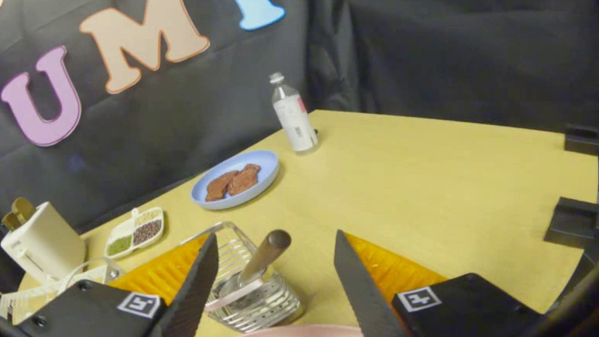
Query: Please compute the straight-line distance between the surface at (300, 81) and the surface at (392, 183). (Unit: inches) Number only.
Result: 25.8
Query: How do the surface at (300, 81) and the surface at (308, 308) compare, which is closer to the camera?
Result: surface at (308, 308)
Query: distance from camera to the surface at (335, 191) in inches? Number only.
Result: 15.7
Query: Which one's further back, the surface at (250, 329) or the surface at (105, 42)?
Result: surface at (105, 42)
